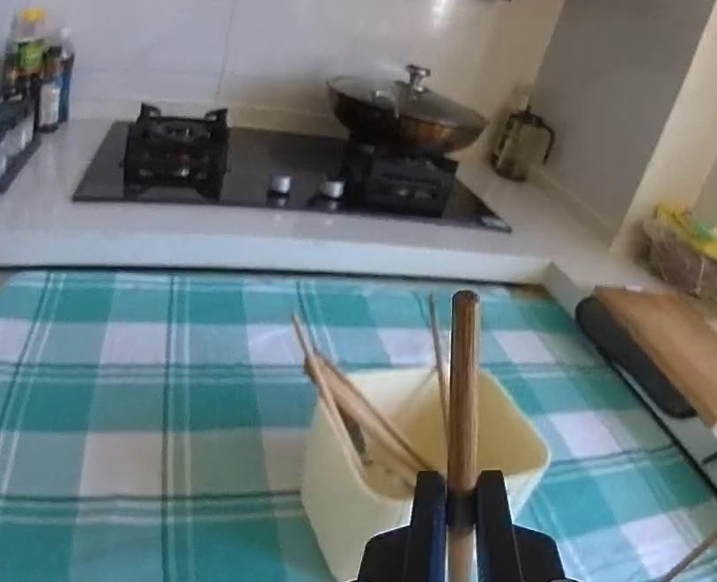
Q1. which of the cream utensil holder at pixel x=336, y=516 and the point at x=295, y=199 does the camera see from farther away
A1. Looks like the point at x=295, y=199.

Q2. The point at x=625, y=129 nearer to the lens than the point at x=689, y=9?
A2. No

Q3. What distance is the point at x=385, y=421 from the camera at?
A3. Around 16.8 inches.

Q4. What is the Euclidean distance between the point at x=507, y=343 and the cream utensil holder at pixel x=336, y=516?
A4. Around 17.7 inches.

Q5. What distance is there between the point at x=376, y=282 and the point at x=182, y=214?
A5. It comes to 12.1 inches.

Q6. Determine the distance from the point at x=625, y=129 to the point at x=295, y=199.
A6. The distance is about 27.7 inches.

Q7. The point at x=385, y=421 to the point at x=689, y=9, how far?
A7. Just about 40.1 inches.

